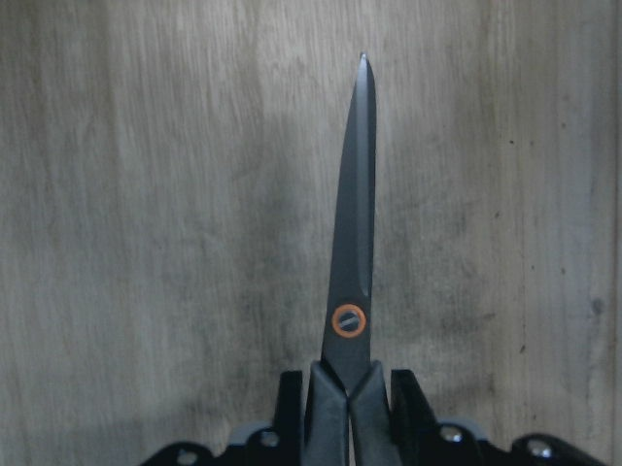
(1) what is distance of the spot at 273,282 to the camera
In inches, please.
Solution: 6.7 in
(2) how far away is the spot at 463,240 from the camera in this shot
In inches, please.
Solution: 7.1 in
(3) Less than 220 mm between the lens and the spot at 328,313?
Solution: yes
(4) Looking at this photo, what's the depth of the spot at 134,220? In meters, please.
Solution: 0.161 m
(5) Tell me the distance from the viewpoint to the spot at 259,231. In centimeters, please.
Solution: 16.8 cm
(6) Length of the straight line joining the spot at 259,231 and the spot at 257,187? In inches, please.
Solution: 0.6 in
